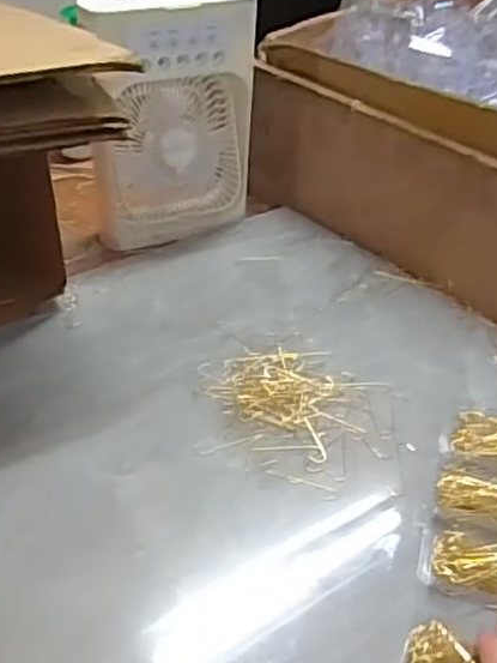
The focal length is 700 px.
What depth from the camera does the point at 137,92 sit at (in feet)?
2.878

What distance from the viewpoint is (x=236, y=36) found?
83.9 centimetres

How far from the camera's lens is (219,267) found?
33.27 inches

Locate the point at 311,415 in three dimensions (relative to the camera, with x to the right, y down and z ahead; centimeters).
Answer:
(5.4, 7.7, 61.2)

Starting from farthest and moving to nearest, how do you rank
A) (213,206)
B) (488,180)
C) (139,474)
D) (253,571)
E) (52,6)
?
1. (52,6)
2. (213,206)
3. (488,180)
4. (139,474)
5. (253,571)

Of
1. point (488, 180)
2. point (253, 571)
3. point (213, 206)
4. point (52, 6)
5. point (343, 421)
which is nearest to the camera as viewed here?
point (253, 571)

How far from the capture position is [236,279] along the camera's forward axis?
0.829 metres

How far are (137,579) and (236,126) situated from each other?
612mm

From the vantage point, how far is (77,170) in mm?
1087

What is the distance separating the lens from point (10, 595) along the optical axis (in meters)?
0.441

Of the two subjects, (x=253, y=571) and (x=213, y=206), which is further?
(x=213, y=206)

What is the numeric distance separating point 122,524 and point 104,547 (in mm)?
25

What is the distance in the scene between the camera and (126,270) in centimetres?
83.9

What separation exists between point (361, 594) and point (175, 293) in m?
0.437

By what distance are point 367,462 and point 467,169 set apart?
0.328 metres

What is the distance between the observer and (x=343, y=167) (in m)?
0.887

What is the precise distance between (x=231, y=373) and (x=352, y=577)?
0.245 metres

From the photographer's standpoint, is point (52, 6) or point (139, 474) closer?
point (139, 474)

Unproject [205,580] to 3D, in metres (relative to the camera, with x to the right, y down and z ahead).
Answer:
(-0.031, 0.176, 0.467)

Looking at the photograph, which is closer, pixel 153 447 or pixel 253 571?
pixel 253 571

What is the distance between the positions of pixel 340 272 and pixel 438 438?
11.98 inches

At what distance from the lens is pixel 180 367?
66.9 cm

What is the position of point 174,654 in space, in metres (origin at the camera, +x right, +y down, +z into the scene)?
(-0.047, 0.206, 0.414)
